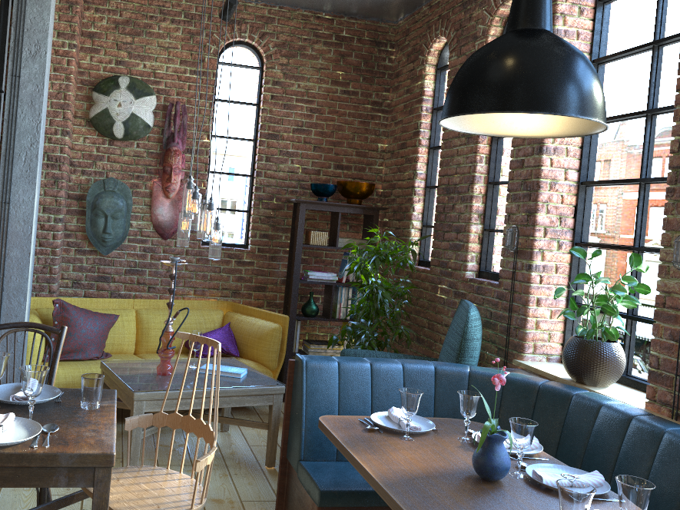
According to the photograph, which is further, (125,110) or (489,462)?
(125,110)

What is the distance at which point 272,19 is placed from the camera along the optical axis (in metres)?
5.68

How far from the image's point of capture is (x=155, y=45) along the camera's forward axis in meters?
5.38

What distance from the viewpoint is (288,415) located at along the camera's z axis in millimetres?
3440

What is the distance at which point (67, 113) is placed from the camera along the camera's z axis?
487 centimetres

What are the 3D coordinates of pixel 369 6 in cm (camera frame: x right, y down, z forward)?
(24, -207, 562)

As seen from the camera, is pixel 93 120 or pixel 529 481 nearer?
pixel 529 481

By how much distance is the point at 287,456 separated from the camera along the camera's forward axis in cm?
343

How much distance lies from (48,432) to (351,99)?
4.41 m

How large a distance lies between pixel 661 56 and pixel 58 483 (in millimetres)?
3310

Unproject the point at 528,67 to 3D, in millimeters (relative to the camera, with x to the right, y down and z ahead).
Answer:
(558, -560, 2076)

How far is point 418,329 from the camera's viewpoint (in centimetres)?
519

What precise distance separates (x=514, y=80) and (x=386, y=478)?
4.39 ft

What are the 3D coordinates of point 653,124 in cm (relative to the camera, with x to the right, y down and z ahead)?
(154, -65, 352)

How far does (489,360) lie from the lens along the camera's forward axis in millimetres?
4247

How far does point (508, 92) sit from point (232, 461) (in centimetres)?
292

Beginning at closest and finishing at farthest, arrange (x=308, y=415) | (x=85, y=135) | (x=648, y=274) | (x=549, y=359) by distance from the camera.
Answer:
(x=308, y=415) → (x=648, y=274) → (x=549, y=359) → (x=85, y=135)

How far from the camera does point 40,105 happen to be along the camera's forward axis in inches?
148

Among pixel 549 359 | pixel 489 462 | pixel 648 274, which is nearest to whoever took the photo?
pixel 489 462

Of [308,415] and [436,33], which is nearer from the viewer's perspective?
[308,415]

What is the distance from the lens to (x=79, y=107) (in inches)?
206

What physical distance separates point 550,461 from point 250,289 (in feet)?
11.5

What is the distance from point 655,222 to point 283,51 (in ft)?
11.2
